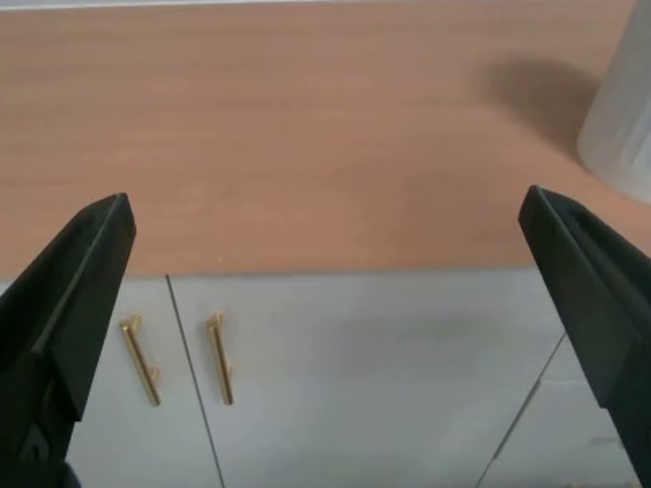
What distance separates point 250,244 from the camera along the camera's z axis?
16.54 inches

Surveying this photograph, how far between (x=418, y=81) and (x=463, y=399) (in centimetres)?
37.7

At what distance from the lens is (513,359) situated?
0.569 metres

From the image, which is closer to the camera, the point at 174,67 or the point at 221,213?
the point at 221,213

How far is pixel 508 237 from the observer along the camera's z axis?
43.6cm

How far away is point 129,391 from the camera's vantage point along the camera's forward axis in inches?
22.80

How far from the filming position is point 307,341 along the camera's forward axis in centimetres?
51.6

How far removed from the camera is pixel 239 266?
0.414 meters

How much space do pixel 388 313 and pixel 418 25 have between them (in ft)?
1.523

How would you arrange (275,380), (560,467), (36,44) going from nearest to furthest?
(275,380)
(36,44)
(560,467)

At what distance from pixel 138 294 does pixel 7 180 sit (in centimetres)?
17.4

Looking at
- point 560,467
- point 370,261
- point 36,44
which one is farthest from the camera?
point 560,467

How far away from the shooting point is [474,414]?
2.205ft

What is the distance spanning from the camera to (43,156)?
0.501m

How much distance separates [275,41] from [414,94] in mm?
223

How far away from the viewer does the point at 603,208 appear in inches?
18.38

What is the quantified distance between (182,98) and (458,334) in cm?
38.9

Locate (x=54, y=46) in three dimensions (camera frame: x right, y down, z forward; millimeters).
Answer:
(-369, -269, 688)

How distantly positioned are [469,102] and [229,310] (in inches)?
13.66

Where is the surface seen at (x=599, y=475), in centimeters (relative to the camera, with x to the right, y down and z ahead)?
(43.8, 37.3, 88.5)

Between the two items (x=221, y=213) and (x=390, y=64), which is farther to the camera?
(x=390, y=64)

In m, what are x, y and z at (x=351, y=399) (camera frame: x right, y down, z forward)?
(0.028, 0.181, 0.623)
